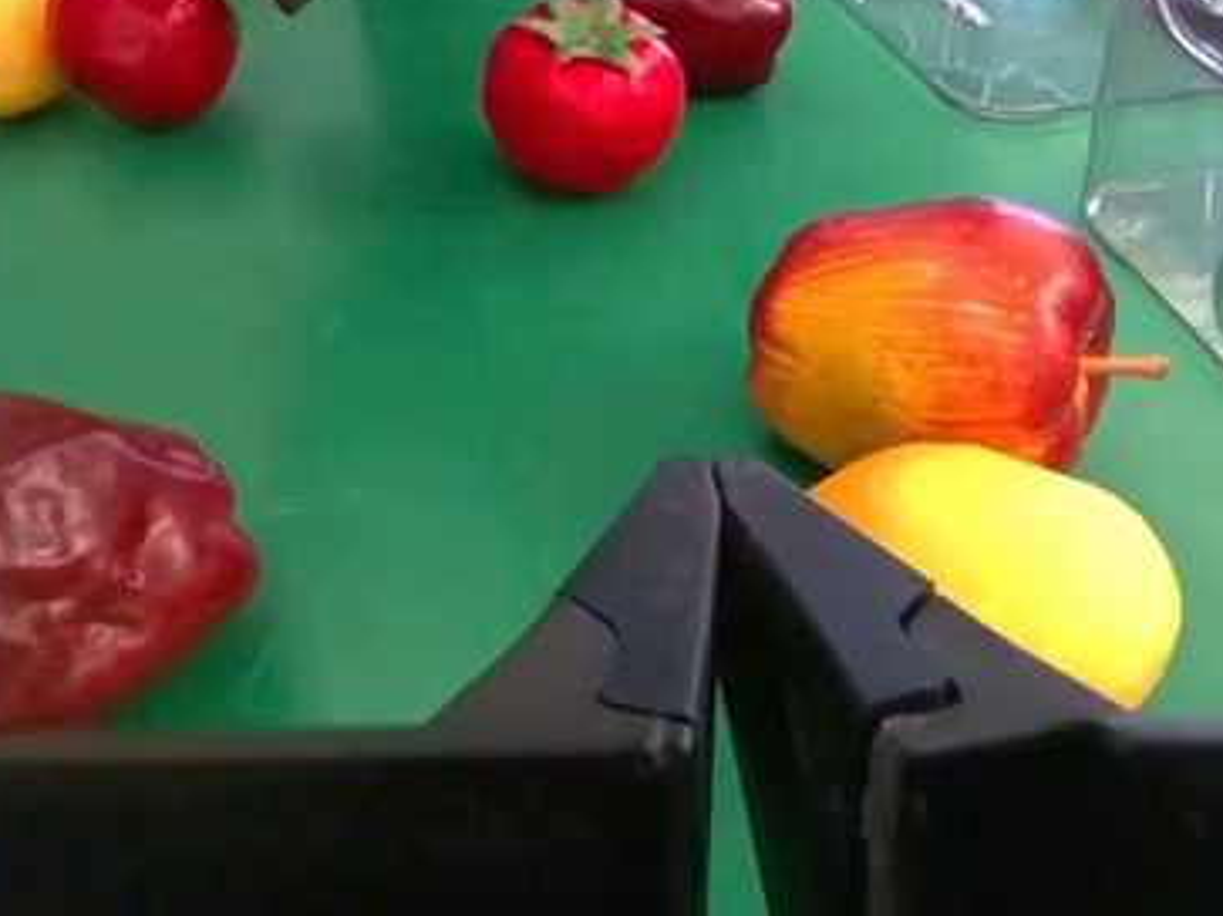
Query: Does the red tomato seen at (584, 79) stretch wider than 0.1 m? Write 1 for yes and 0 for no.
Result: 0
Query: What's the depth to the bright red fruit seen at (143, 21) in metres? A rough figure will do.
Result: 0.40
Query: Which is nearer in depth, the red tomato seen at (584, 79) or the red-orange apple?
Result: red-orange apple
